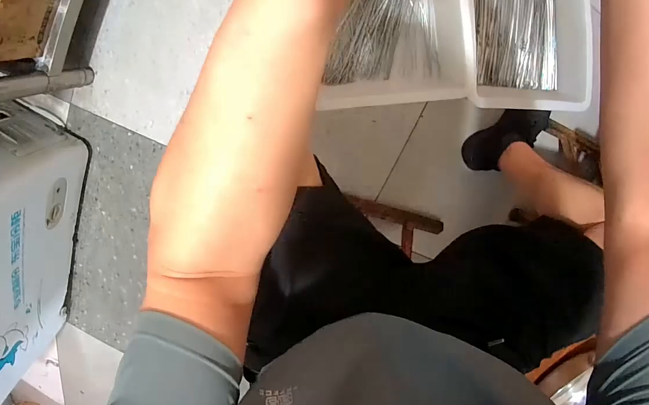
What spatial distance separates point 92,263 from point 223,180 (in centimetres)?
95.2

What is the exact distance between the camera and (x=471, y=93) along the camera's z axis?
60.3cm

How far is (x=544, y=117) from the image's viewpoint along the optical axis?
2.283ft

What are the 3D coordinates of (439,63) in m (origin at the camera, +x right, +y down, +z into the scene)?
(0.242, -0.287, 0.682)

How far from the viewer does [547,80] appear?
26.64 inches

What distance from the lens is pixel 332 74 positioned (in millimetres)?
693

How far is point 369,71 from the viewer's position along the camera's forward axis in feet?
2.286

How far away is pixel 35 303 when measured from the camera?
2.235ft

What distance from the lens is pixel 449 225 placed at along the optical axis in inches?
32.42

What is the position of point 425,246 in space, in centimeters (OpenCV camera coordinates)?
(23.2, 10.1, 80.2)

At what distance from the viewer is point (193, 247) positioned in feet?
0.669

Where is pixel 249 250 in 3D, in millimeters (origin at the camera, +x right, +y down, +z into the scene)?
(-49, 32, 234)

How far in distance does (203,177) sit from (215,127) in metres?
0.031

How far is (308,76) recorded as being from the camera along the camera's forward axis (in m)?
0.165

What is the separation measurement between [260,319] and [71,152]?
0.635m
